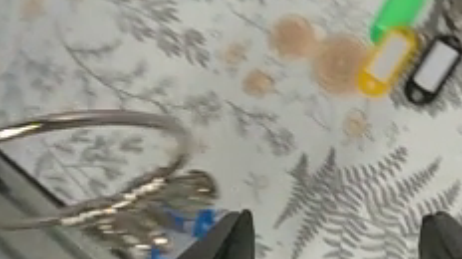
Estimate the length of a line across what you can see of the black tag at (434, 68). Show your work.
Physical size ≈ 4.9 cm
Edges: (412, 103), (455, 36)
Size in the image = √((455 − 412)² + (103 − 36)²) = 80 px
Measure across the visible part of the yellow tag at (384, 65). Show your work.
Physical size ≈ 4.8 cm
Edges: (364, 94), (409, 30)
Size in the image = √((409 − 364)² + (94 − 30)²) = 78 px
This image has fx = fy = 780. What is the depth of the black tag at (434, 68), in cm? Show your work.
Depth = focal length × physical size / size in the image = 780 × 4.9 / 80 = 47.8 cm
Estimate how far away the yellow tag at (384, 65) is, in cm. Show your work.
Depth = focal length × physical size / size in the image = 780 × 4.8 / 78 = 48.0 cm
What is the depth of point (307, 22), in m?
0.513
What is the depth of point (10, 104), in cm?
56.5
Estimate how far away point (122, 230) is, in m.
0.508
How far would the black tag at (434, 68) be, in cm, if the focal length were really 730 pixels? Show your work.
Depth = focal length × physical size / size in the image = 730 × 4.9 / 80 = 44.7 cm
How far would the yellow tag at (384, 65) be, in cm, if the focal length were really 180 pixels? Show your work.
Depth = focal length × physical size / size in the image = 180 × 4.8 / 78 = 11.1 cm
